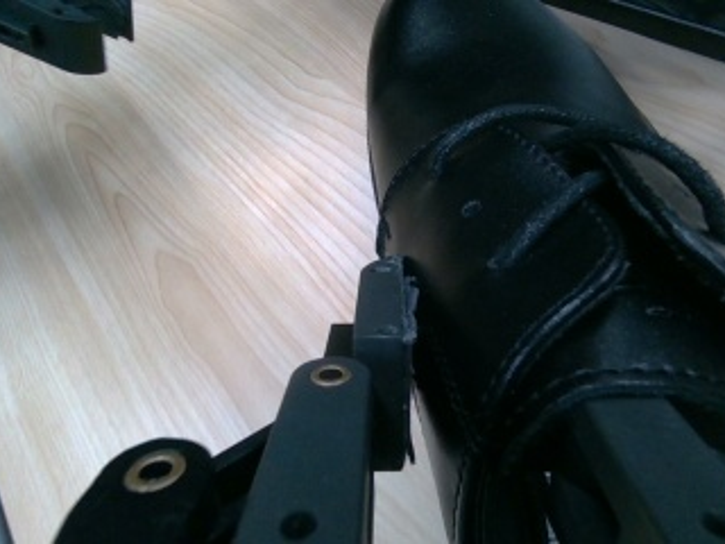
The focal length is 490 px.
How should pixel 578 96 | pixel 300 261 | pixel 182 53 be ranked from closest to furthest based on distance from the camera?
pixel 578 96 → pixel 300 261 → pixel 182 53

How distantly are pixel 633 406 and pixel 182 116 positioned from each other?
30.2 centimetres

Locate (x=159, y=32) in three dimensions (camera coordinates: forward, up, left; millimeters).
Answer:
(349, 165, 139)

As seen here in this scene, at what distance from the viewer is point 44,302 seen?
0.932ft

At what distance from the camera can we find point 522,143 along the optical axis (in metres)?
0.095

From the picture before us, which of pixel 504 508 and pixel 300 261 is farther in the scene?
pixel 300 261

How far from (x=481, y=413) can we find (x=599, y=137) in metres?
0.056

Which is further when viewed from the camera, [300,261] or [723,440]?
[300,261]

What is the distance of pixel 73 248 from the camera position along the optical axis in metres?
0.293

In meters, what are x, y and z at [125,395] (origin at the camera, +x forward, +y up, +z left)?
(0.239, -0.058, 0.111)

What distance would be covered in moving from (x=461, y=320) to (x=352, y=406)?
0.026m

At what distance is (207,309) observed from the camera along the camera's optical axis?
24.0 cm

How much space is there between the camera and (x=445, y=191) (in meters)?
0.103

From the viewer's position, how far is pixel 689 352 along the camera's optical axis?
0.066 metres

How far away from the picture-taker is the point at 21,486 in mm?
241

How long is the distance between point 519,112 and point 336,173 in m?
0.152

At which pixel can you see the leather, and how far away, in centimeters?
(510,259), 8.2 centimeters

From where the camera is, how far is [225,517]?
0.063 metres
